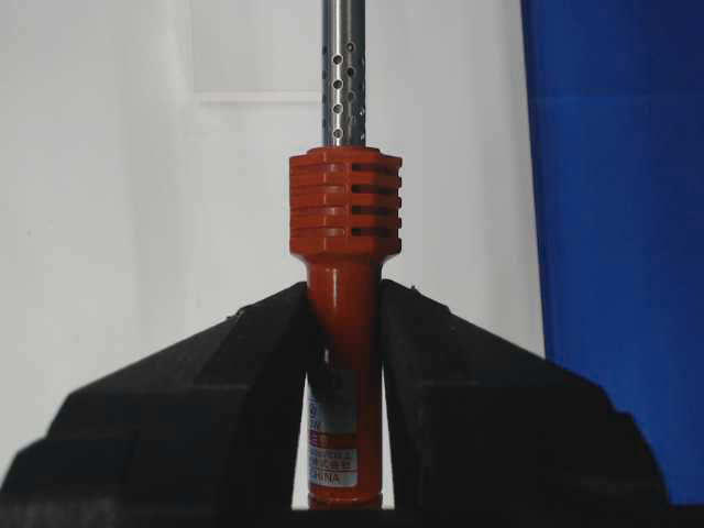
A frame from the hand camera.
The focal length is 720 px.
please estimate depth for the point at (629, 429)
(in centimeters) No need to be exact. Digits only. 8
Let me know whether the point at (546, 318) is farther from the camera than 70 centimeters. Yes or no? no
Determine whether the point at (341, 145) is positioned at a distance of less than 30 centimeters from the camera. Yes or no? yes
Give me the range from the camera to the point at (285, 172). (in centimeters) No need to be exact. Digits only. 29
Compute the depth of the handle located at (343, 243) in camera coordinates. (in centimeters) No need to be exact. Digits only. 15
